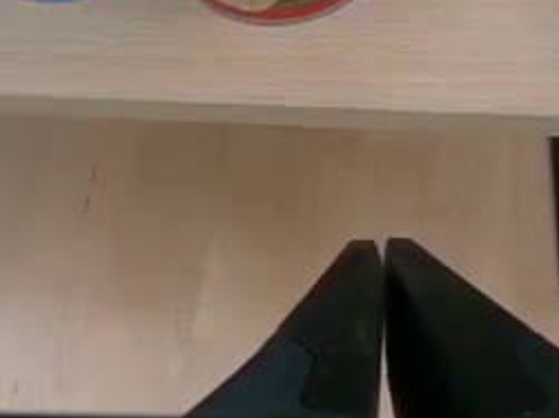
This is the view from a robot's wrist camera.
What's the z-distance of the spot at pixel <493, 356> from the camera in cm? About 6.9 cm.
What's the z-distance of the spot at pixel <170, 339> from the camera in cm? About 33.1 cm.
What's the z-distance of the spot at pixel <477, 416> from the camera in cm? About 6.3 cm.
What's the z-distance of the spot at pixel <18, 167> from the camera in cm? About 37.5 cm.
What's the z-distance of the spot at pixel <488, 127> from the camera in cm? About 20.0 cm.
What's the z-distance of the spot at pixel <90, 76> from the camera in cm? About 21.5 cm.
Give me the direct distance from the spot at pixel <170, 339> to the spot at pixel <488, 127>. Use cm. About 18.8 cm.
